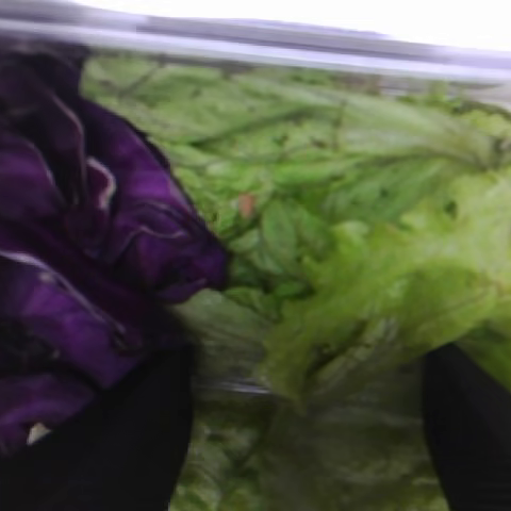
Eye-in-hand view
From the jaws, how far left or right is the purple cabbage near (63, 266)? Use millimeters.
It's 46 millimeters to the left.
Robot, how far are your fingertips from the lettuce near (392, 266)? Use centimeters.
About 4.4 centimeters.
